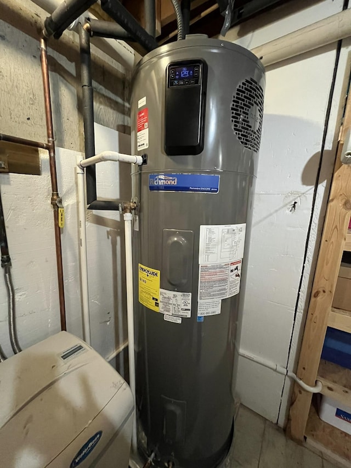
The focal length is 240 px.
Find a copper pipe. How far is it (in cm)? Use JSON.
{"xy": [53, 176], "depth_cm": 98.1}
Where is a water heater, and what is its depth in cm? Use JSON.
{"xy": [190, 239], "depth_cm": 86.3}
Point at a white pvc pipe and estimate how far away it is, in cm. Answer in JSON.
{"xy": [130, 318], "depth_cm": 102.2}
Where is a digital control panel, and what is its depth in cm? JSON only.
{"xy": [185, 107], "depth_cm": 79.3}
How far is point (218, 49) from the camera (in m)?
0.79
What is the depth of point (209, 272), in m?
0.89
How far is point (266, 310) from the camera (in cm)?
138.2
